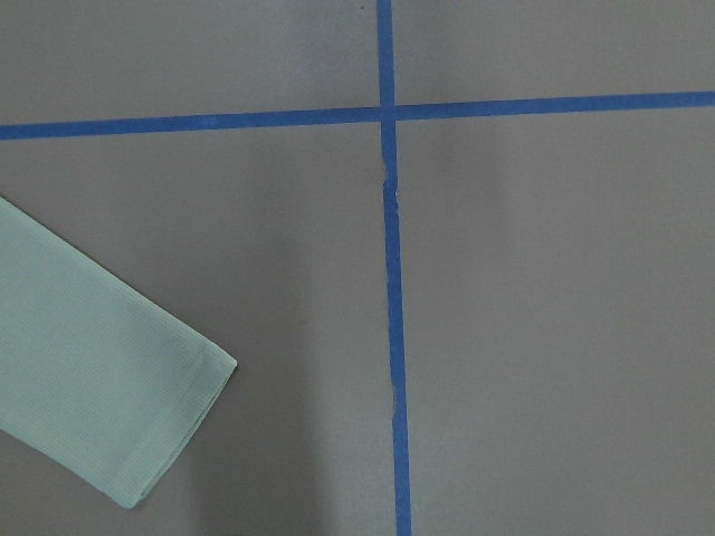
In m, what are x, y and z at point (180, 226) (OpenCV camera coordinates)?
(-0.121, -0.027, 0.349)

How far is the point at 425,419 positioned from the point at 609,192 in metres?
0.195

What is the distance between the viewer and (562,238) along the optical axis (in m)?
0.344

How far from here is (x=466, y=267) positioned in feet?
1.133

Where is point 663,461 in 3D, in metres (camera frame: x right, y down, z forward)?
(0.203, 0.130, 0.343)

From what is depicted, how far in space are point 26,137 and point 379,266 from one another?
0.256 m

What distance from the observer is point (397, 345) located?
0.346 meters

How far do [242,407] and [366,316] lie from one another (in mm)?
104

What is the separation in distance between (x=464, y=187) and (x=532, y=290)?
0.083 m

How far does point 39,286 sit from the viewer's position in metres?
0.350

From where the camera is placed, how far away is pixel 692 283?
1.123 ft

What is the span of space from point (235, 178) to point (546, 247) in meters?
0.214

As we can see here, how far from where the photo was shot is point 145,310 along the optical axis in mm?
348

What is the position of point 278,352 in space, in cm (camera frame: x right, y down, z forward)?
(-5.4, 5.8, 34.8)

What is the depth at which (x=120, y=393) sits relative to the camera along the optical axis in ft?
1.146

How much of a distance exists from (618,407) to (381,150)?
0.233 m

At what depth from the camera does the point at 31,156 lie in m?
0.351

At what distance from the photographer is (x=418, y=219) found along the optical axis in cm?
34.6
